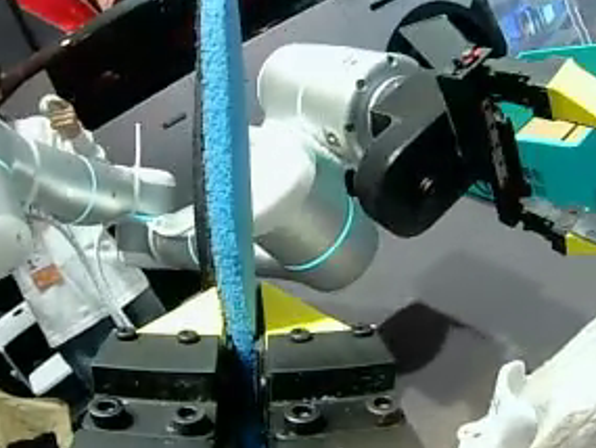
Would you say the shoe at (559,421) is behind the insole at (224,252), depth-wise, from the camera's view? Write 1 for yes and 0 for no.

1

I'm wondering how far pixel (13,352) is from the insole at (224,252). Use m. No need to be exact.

2.62 meters.

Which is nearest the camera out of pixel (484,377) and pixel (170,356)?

Pixel (170,356).

